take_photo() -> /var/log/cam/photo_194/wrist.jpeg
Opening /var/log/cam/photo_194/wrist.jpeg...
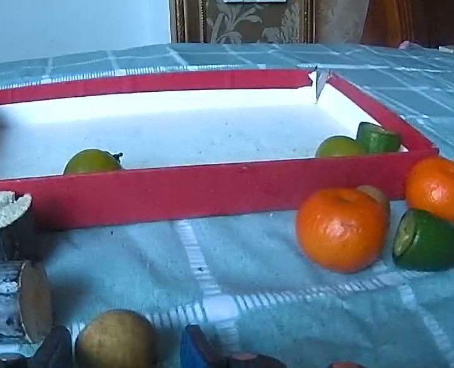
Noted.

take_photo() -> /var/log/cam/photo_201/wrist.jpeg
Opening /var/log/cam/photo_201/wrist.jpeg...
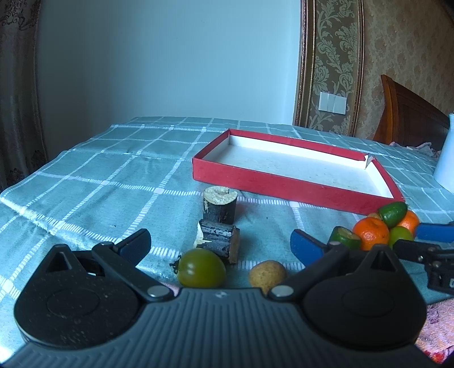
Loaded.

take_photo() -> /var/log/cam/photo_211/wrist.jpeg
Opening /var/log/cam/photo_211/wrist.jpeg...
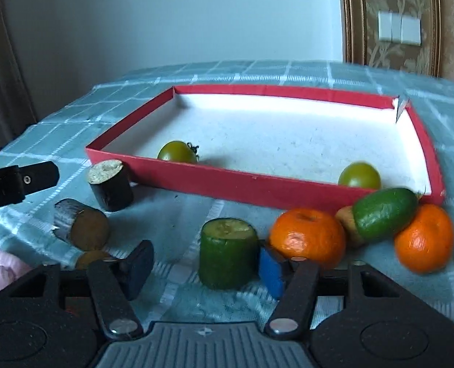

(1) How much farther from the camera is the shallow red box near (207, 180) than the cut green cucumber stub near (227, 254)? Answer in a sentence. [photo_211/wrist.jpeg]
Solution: Depth difference is 69 mm.
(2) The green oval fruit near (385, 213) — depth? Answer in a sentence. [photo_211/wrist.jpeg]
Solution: I'd estimate 133 mm.
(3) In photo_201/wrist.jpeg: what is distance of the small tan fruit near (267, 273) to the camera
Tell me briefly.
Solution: 141 mm, roughly.
